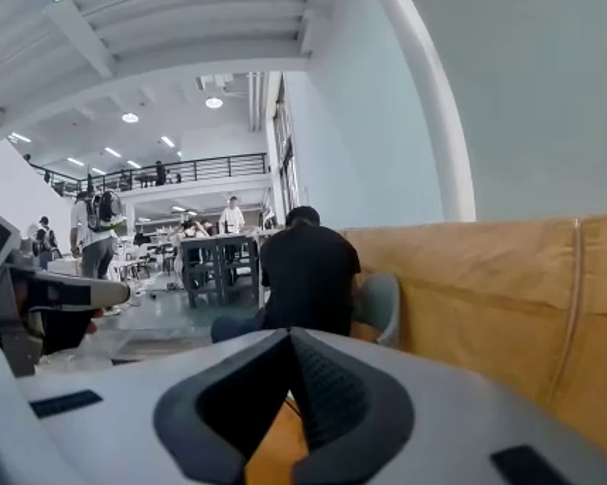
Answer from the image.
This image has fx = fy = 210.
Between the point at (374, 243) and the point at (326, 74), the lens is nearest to the point at (374, 243).
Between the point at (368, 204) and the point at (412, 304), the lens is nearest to the point at (412, 304).
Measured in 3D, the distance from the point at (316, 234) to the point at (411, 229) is 15.9 in.
